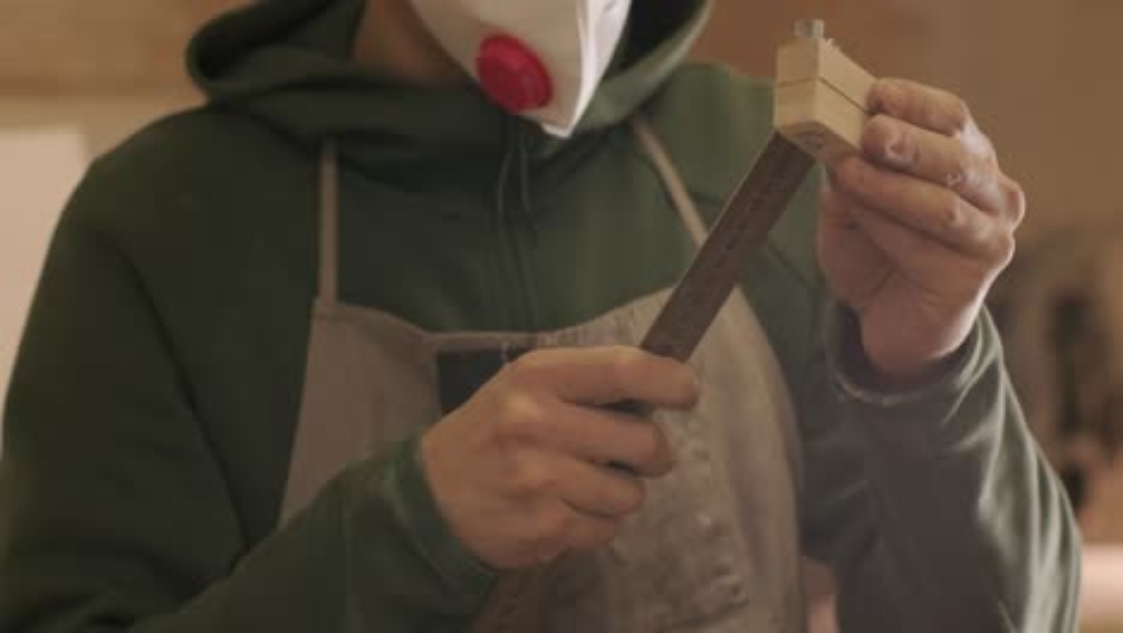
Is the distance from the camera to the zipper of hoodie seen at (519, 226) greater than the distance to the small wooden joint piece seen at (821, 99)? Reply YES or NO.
YES
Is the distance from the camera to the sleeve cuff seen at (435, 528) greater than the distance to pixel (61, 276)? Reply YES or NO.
NO
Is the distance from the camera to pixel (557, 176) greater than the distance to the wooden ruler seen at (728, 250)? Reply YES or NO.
YES
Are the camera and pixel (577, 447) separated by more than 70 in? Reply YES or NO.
NO
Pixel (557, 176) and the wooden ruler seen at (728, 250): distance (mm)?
approximately 255 mm
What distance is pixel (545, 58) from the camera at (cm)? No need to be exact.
approximately 98 cm
